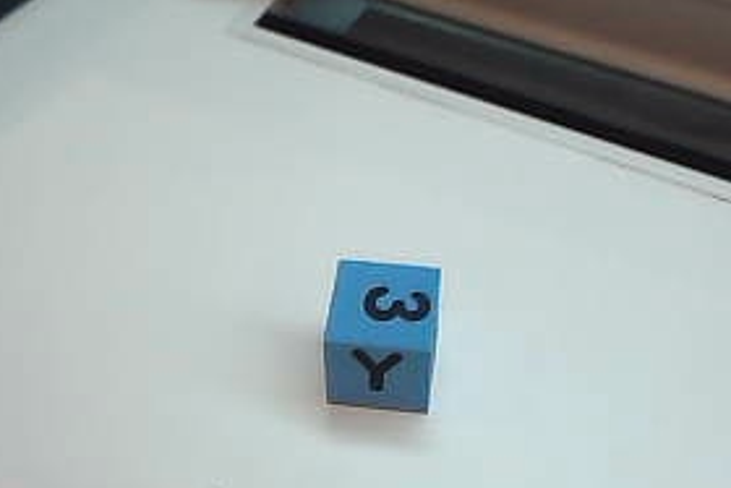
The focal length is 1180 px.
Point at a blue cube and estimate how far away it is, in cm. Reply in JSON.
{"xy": [385, 309], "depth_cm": 55.4}
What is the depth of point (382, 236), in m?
0.65
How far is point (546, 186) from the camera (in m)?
0.68
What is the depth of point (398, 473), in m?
0.55
